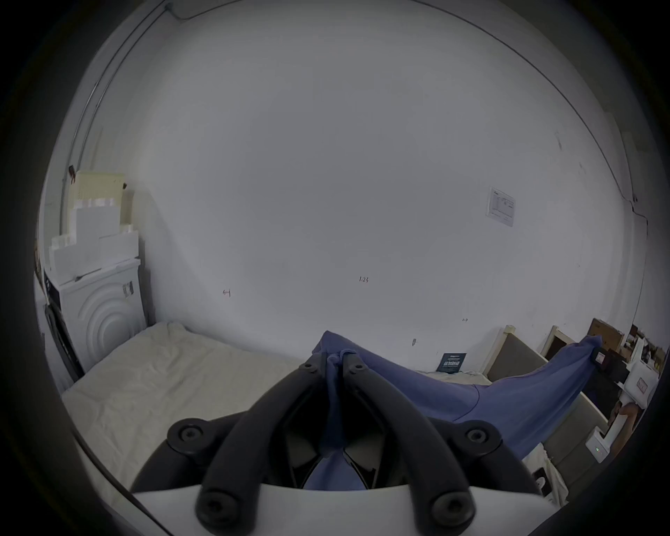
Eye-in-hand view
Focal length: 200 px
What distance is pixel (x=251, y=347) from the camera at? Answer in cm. about 94.6 cm
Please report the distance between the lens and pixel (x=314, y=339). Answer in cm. about 92.3 cm
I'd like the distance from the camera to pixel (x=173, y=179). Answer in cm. about 76.4 cm
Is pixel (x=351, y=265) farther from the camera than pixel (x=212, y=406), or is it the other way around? pixel (x=351, y=265)
